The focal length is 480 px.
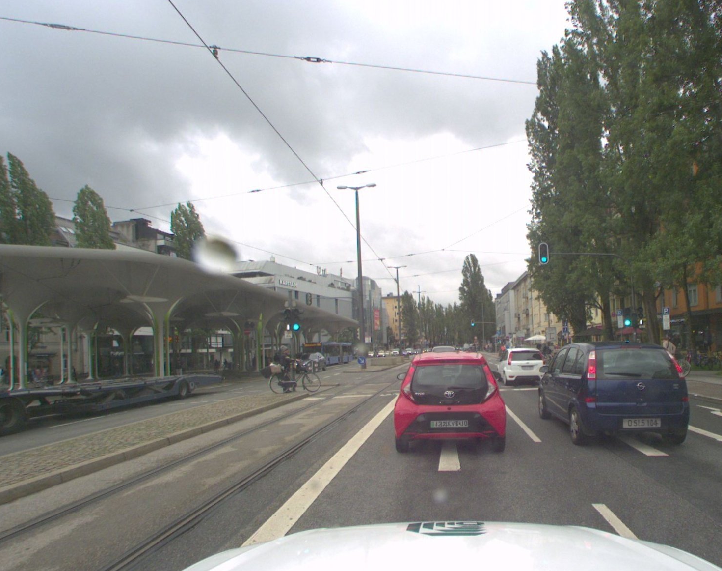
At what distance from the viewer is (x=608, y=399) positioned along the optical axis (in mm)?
6174

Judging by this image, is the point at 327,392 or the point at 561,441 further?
the point at 327,392

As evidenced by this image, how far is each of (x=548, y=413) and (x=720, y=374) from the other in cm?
1443

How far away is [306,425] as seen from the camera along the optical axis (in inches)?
376

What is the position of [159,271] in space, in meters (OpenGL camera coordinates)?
(-11.14, 0.57, -29.99)

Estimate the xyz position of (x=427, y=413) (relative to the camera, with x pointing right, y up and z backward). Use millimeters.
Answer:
(946, -1732, -6319)

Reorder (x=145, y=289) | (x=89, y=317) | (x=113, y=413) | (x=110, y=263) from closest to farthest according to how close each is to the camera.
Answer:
(x=113, y=413) < (x=145, y=289) < (x=110, y=263) < (x=89, y=317)

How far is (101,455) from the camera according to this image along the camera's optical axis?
23.4 feet

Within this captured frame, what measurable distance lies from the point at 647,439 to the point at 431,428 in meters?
3.34

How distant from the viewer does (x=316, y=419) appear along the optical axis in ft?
33.8

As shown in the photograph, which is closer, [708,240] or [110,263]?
[708,240]

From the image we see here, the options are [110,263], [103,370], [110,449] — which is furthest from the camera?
[103,370]

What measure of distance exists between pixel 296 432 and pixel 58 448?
3.51 metres

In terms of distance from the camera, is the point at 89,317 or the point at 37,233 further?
the point at 37,233

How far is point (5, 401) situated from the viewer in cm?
1163

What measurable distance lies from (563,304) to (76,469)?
144 feet

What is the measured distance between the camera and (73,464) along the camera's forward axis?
22.0 ft

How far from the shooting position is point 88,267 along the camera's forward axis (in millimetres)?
30227

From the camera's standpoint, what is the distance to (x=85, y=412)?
1625 cm

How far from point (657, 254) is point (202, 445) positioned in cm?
1901

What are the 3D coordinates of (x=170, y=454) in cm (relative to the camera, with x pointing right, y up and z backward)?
(-281, -257, -757)

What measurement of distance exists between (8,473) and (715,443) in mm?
9638

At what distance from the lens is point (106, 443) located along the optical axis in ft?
26.5
